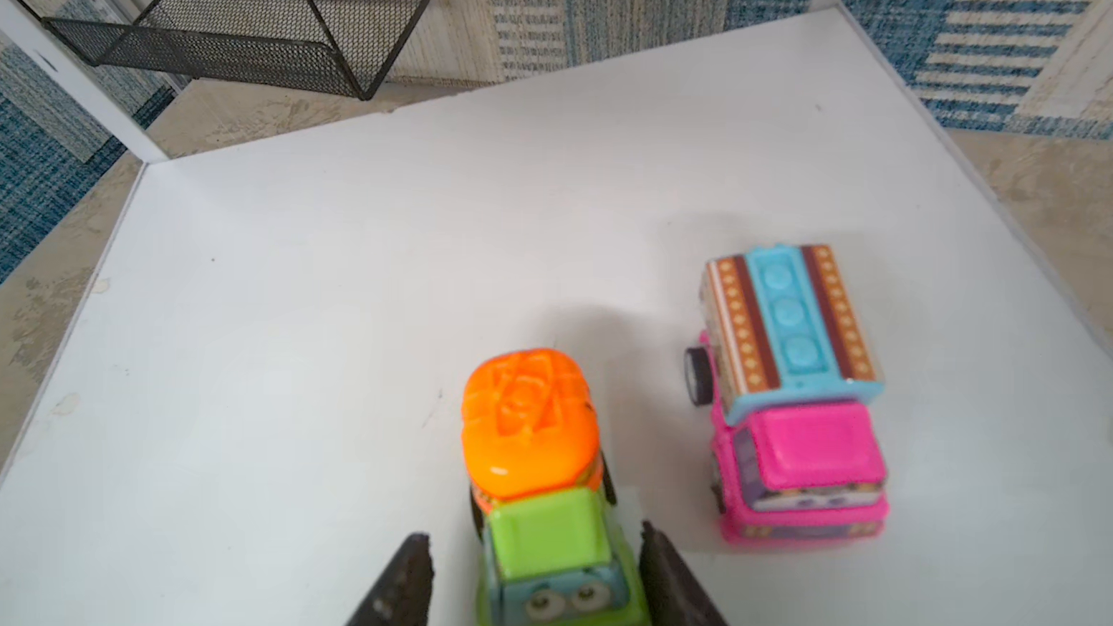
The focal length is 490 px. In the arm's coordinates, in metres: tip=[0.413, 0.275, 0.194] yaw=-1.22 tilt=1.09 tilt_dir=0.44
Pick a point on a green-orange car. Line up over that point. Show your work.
Green-orange car: at (554, 537)
Spot straight below the gripper: (529, 566)
Offset right in the image ≈ 0.008 m
Offset up in the image ≈ 0.001 m
Image right, in the arm's axes = (cos(yaw), sin(yaw)) = (cos(-1.22), sin(-1.22)) = (0.344, -0.939)
Image up, in the arm's axes = (-sin(yaw), cos(yaw)) = (0.939, 0.344)
Move = offset right × image right + offset up × image up = 0.008 × (0.344, -0.939) + 0.001 × (0.939, 0.344) = (0.004, -0.007) m
Goal = tip + move = (0.413, 0.275) + (0.004, -0.007) = (0.417, 0.268) m
Distance to move = √(0.004² + (-0.007)²) = 0.008 m
Lined up before moving (within 0.02 m)? 0.008 < 0.02, so yes
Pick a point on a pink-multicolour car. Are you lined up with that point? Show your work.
Pink-multicolour car: at (792, 402)
Spot straight below the gripper: (529, 566)
Offset right in the image ≈ 0.050 m
Offset up in the image ≈ 0.020 m
Image right, in the arm's axes = (cos(yaw), sin(yaw)) = (cos(-1.22), sin(-1.22)) = (0.344, -0.939)
Image up, in the arm's axes = (-sin(yaw), cos(yaw)) = (0.939, 0.344)
Move = offset right × image right + offset up × image up = 0.050 × (0.344, -0.939) + 0.020 × (0.939, 0.344) = (0.036, -0.040) m
Goal = tip + move = (0.413, 0.275) + (0.036, -0.040) = (0.449, 0.235) m
Distance to move = √(0.036² + (-0.040)²) = 0.054 m
Lined up (within 0.02 m)? 0.054 ≥ 0.02, so no
